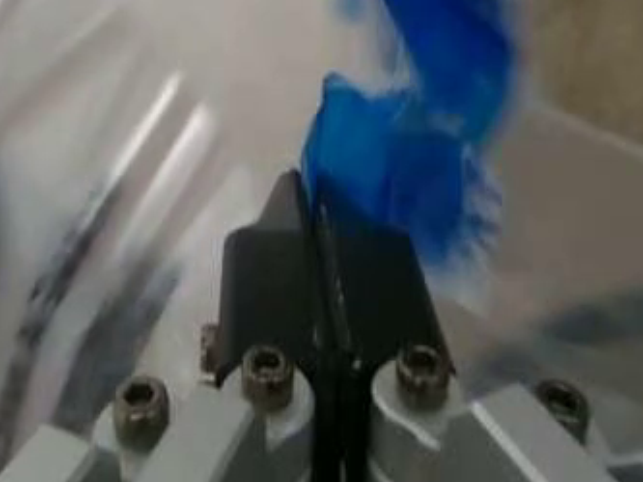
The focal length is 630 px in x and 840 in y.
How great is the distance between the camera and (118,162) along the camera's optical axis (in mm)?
335

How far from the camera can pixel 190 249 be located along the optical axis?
1.208ft

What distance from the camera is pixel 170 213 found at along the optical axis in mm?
358

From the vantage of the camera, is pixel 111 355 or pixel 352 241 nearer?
pixel 352 241

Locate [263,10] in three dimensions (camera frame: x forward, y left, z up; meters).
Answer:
(0.447, 0.042, 0.125)

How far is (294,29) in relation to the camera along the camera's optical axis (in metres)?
0.47

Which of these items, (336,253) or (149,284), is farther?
(149,284)

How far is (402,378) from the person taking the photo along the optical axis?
0.10 m

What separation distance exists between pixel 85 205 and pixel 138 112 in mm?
48

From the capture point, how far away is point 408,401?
9.4 centimetres

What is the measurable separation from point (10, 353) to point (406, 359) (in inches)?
10.29

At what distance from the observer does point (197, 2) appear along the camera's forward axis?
0.40m

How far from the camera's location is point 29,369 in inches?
12.09

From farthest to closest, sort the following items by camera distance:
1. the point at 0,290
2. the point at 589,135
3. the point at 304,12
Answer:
the point at 589,135 > the point at 304,12 > the point at 0,290

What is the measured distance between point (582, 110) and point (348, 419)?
1.881 ft

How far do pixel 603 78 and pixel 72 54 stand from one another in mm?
497

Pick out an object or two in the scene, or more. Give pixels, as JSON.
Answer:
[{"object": "blue scrap", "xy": [410, 130]}]

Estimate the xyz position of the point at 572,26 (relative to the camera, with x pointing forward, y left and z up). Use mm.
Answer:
(659, -251, 163)
